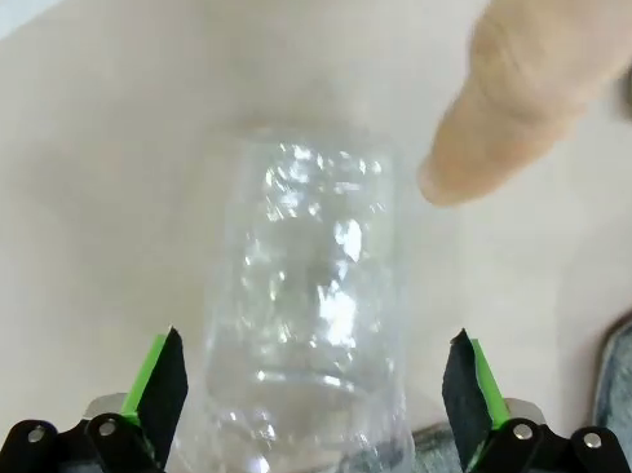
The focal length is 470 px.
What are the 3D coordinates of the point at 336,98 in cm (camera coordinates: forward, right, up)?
(17.0, 0.8, 5.1)

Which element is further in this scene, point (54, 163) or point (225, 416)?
point (225, 416)

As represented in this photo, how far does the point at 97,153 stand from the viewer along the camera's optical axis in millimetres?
164

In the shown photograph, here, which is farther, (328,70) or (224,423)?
(224,423)

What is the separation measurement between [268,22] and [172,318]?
12.7 centimetres

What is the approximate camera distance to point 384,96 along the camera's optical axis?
0.172m

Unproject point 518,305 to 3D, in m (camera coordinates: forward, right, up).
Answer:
(0.218, 0.101, -0.035)

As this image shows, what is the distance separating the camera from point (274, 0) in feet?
0.503

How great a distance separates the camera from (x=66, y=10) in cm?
14.3

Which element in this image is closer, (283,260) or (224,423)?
(283,260)

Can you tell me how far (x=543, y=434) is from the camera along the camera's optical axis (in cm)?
9.5

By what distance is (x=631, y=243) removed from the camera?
0.710 feet

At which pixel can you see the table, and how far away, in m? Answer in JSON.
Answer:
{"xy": [29, 172], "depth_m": 0.162}

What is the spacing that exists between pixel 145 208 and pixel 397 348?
129mm

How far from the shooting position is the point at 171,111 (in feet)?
0.535

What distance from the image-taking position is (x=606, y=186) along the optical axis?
0.659ft

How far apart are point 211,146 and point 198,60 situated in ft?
0.107

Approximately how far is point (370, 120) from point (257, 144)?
4.4cm
